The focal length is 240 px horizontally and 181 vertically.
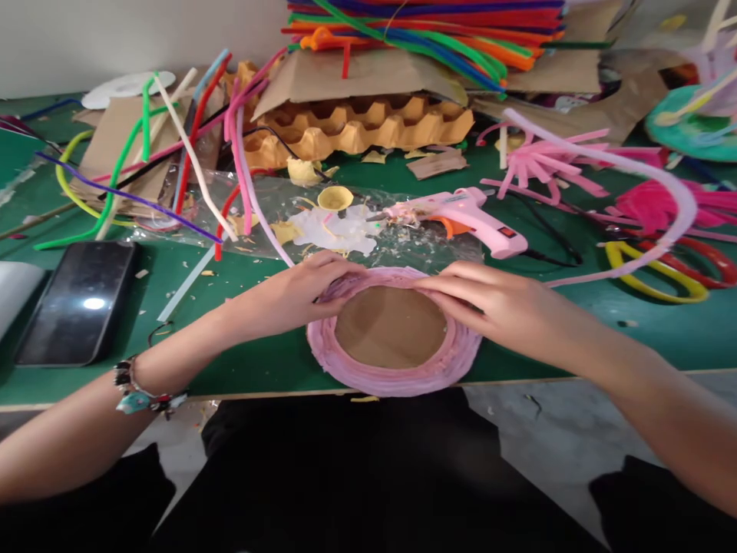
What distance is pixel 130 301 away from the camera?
0.195 metres

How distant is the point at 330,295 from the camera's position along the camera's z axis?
22.9cm

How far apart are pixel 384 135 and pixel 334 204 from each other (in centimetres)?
13.5

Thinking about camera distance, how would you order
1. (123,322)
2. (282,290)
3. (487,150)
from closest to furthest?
(282,290)
(123,322)
(487,150)

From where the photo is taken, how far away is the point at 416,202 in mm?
269

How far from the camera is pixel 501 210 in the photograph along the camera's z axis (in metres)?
0.314

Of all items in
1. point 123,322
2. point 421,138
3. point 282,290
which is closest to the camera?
point 282,290

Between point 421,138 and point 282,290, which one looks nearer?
point 282,290

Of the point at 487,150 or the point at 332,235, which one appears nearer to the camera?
the point at 332,235

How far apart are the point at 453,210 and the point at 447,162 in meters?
0.118

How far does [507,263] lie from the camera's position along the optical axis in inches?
11.12

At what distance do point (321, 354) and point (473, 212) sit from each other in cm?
23.0

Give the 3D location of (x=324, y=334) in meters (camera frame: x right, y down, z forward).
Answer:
(-0.040, 0.067, 0.211)

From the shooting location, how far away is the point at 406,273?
251 millimetres

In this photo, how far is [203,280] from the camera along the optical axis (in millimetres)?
217

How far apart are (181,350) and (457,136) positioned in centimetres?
42.6

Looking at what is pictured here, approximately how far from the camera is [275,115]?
0.309m

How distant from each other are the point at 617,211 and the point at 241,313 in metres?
0.408

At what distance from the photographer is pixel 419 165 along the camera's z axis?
0.327 meters

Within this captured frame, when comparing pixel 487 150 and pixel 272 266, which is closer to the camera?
pixel 272 266

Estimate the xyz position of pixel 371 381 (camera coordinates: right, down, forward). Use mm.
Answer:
(0, 111, 202)

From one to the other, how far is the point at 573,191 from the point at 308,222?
30.7 cm

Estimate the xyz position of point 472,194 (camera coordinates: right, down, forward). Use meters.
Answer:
(0.101, -0.112, 0.282)
